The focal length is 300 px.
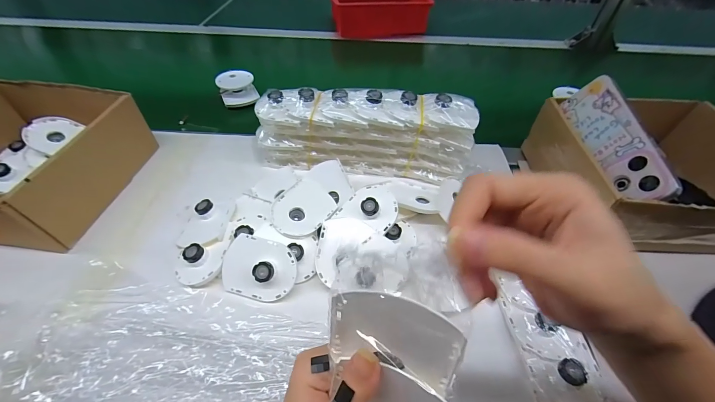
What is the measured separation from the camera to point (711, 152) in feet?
1.278

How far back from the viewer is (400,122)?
355 millimetres

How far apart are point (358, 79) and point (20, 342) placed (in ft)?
8.302

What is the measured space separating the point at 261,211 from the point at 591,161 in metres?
0.363

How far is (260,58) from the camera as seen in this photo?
7.989 feet

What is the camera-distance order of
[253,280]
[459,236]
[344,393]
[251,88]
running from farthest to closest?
1. [251,88]
2. [253,280]
3. [344,393]
4. [459,236]

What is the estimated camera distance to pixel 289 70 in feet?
8.320

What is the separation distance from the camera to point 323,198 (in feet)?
1.203

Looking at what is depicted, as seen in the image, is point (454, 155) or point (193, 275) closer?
point (193, 275)

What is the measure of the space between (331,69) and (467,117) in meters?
2.394

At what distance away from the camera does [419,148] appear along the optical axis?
1.284ft

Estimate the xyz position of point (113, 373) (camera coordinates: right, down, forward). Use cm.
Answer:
(-20.0, 14.1, 24.9)

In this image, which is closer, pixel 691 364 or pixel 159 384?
pixel 691 364

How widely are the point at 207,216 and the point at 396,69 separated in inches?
89.23

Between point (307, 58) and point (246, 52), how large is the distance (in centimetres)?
46.7

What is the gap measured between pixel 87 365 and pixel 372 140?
34.6 cm

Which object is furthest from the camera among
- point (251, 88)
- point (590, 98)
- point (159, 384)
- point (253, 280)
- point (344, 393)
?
point (251, 88)

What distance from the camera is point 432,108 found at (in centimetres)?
36.0

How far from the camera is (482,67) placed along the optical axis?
6.080ft

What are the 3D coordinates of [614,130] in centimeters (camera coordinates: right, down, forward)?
(27.9, -7.7, 33.1)

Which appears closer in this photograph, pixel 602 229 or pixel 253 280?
pixel 602 229

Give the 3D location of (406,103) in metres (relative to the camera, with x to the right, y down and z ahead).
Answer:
(0.057, -0.114, 0.356)

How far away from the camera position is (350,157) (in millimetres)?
407
